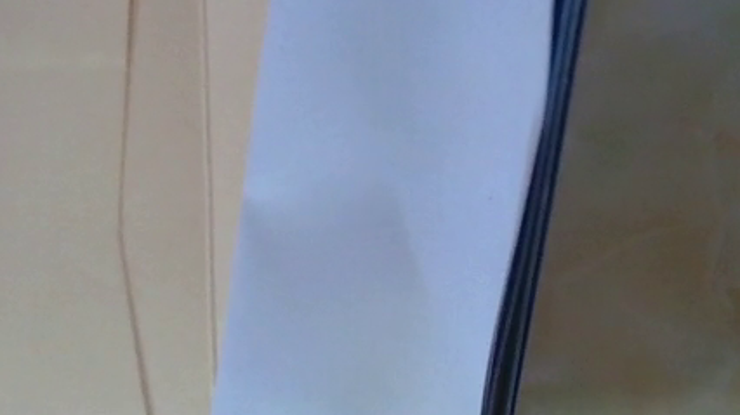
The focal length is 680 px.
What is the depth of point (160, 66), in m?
0.119
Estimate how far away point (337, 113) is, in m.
0.110
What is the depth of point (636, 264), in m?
0.107
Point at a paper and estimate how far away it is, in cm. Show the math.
Position in the image: (402, 87)
Edges: (249, 158), (521, 196)
Apparent span = sqrt((521 - 249)^2 + (196 - 158)^2) = 275 px
Actual span ≈ 4.7 cm
Distance = focal length * actual span / apparent span = 680 * 4.7 / 275 = 11.6 cm
